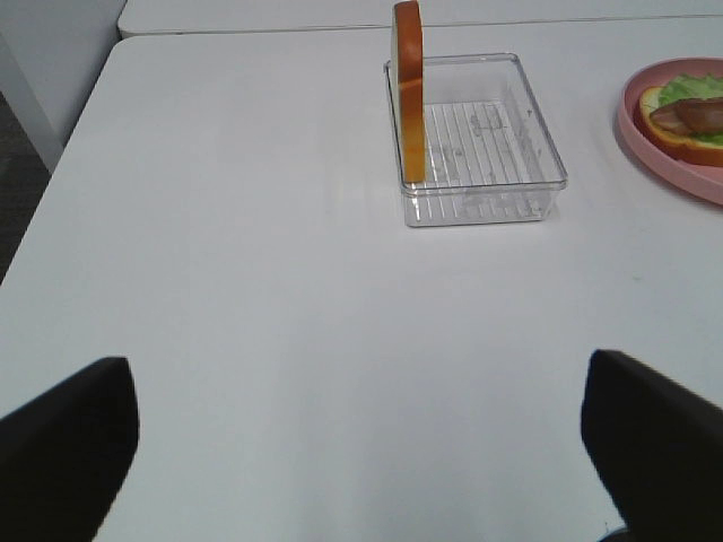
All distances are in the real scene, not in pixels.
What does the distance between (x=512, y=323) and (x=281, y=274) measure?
0.599 ft

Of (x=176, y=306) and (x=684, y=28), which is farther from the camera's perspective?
(x=684, y=28)

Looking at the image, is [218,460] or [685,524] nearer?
[685,524]

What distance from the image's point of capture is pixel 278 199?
505mm

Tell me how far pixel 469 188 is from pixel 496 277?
7.5 centimetres

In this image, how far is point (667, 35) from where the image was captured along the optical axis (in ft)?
2.20

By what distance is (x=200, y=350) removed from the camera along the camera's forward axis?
405mm

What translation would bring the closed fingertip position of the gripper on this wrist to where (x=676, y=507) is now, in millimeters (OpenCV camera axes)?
(51, 10, -31)

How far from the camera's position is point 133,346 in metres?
0.41

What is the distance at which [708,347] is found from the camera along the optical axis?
0.40m

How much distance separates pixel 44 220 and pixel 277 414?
28.5cm

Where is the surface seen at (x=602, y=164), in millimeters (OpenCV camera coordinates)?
(229, -77, 528)

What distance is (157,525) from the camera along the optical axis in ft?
1.08

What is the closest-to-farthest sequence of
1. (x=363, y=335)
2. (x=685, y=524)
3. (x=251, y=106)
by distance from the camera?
(x=685, y=524)
(x=363, y=335)
(x=251, y=106)

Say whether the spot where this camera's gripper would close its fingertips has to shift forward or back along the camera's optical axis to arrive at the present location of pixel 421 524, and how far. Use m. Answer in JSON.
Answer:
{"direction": "forward", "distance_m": 0.206}

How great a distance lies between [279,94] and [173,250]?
23.1 cm

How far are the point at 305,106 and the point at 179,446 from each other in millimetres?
367

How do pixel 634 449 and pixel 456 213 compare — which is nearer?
pixel 634 449

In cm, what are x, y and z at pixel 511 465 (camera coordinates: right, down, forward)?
(9.4, 13.6, 34.8)

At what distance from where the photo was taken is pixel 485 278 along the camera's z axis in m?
0.44

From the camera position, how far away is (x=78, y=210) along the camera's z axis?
19.67 inches

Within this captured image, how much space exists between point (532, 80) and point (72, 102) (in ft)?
1.67

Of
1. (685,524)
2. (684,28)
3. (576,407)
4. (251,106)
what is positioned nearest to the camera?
(685,524)

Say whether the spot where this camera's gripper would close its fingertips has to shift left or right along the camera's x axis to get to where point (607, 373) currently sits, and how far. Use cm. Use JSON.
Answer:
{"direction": "right", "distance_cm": 4.8}

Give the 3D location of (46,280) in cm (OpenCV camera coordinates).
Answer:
(-25.0, 2.7, 44.9)

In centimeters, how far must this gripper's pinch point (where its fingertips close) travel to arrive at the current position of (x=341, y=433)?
25.9

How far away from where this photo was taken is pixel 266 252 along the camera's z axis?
465mm
